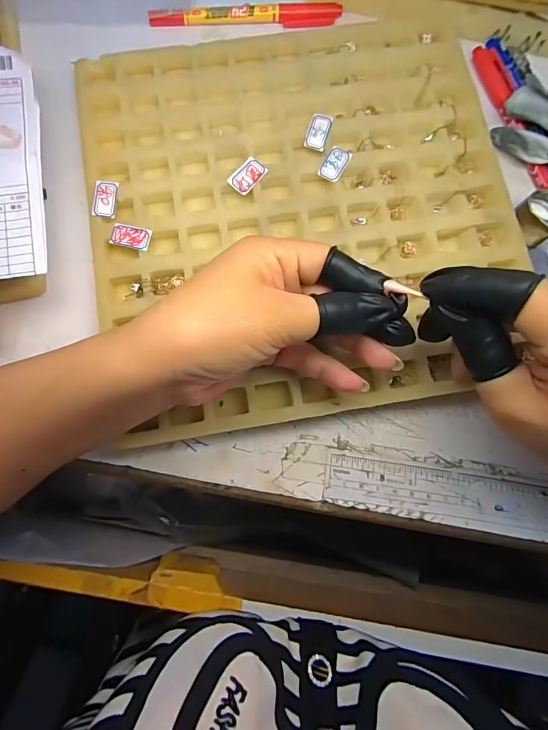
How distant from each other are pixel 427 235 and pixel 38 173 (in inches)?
9.34

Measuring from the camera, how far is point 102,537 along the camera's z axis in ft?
1.043

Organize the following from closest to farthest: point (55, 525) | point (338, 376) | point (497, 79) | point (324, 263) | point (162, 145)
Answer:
point (324, 263), point (338, 376), point (162, 145), point (497, 79), point (55, 525)

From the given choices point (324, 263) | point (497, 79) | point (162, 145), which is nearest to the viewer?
point (324, 263)

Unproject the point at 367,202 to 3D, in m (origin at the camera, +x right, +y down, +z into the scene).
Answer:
(0.060, -0.105, 0.249)

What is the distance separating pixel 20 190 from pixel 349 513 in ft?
0.870

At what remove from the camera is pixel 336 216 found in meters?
0.247

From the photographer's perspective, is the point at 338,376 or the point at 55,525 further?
the point at 55,525

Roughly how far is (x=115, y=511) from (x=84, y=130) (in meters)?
0.289

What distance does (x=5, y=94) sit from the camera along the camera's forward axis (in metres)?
0.208

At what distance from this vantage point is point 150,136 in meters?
0.243

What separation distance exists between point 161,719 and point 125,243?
0.239 m

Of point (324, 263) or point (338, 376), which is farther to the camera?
point (338, 376)

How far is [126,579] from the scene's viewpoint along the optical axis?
0.935 feet

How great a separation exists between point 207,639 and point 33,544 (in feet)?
0.508

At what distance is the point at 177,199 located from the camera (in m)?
0.239

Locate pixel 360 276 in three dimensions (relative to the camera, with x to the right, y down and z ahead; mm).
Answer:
(41, -43, 188)

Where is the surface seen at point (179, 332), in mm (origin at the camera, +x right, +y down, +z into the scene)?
(-39, -14, 159)

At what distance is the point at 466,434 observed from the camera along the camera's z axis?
0.835 feet

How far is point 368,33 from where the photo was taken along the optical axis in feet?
0.878

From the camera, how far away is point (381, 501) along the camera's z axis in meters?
0.245

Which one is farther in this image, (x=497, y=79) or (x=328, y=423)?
(x=497, y=79)

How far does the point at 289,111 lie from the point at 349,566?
354 mm
